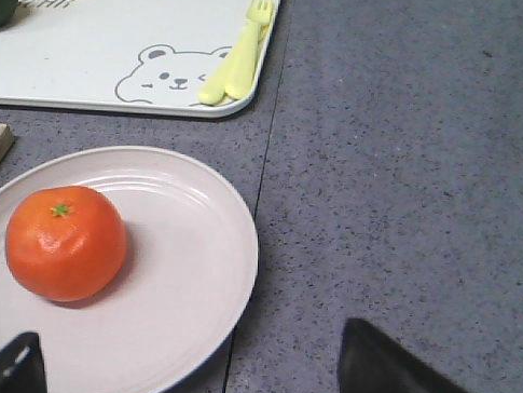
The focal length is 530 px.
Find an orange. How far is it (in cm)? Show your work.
Location: (65, 245)
Endpoints: (5, 244), (126, 244)
Size in pixels = 126 − 5 = 121 px
Physical size ≈ 6.9 cm
Distance = focal length × physical size / size in pixels = 530 × 6.9 / 121 = 30.2 cm
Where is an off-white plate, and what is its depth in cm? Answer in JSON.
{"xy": [120, 346], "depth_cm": 30.4}
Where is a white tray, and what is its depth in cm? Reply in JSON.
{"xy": [94, 48], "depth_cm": 52.8}
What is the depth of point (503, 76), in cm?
42.7
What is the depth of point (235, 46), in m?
0.481
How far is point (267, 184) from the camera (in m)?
0.379
